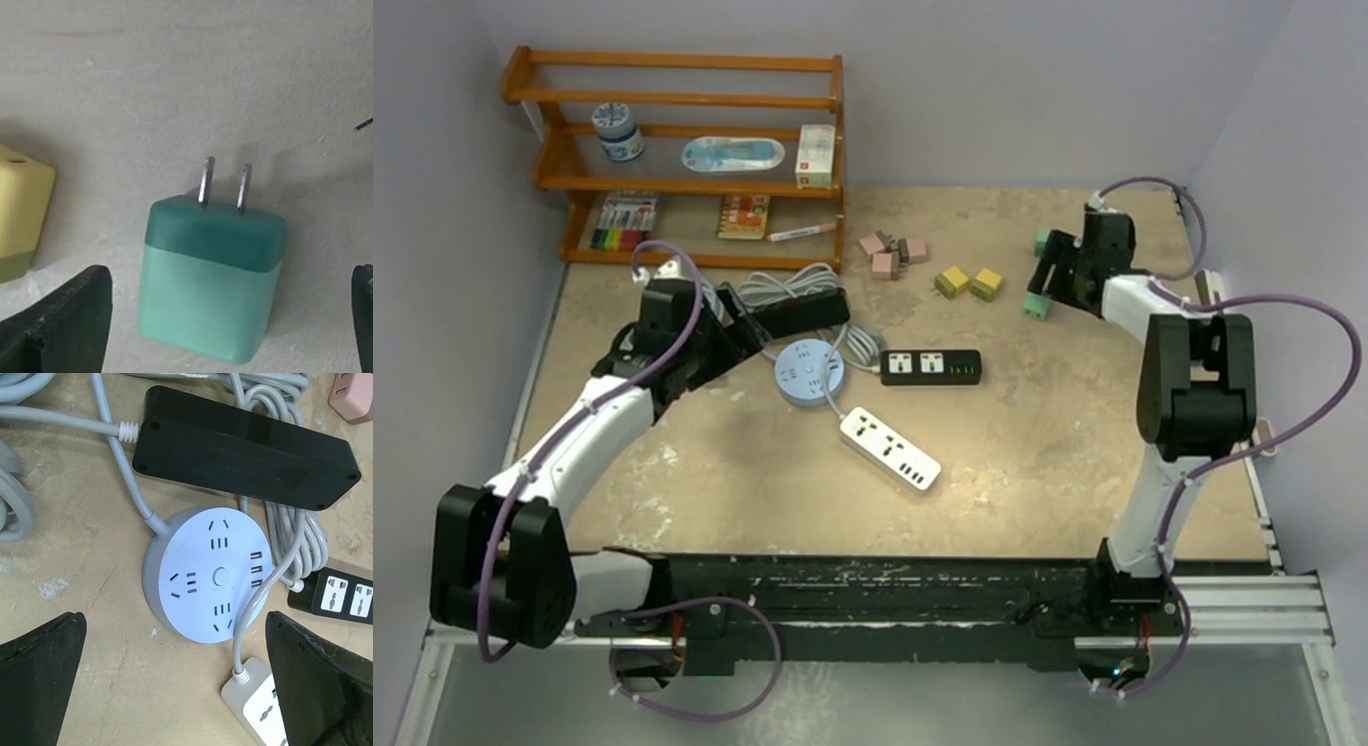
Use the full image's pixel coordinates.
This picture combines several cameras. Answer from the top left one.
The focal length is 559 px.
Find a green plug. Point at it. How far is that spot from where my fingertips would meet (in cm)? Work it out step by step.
Where the fingertips would meet: at (231, 276), depth ≈ 15.0 cm
Green plug: at (211, 280), depth ≈ 17.1 cm
Forward = object depth − fingertip depth = 17.1 − 15.0 = 2.1 cm
Right of the fingertips ≈ -0.6 cm
Down from the fingertips ≈ 0.3 cm
Distance = √(forward² + right² + down²) = √(2.1² + (-0.6)² + 0.3²) = 2.2 cm
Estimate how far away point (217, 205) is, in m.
0.186
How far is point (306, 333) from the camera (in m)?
0.192
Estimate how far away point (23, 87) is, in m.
0.209
